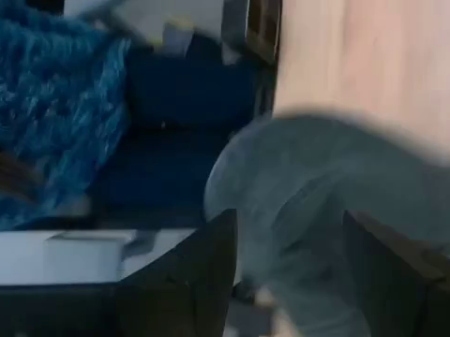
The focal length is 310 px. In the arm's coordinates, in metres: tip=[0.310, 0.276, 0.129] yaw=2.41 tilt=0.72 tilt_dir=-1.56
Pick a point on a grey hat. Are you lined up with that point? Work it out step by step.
Grey hat: at (341, 178)
Where the gripper would land, going straight down: (371, 218)
Offset right in the picture ≈ -0.009 m
Offset up in the picture ≈ 0.026 m
Picture right, in the arm's axes = (cos(yaw), sin(yaw)) = (cos(2.41), sin(2.41)) = (-0.744, 0.668)
Picture up, in the arm's axes = (-sin(yaw), cos(yaw)) = (-0.668, -0.744)
Move = offset right × picture right + offset up × picture up = -0.009 × (-0.744, 0.668) + 0.026 × (-0.668, -0.744) = (-0.011, -0.025) m
New position = tip + move = (0.310, 0.276) + (-0.011, -0.025) = (0.299, 0.251) m
Distance to move = √((-0.011)² + (-0.025)²) = 0.027 m
Lined up (within 0.02 m)? 0.027 ≥ 0.02, so no
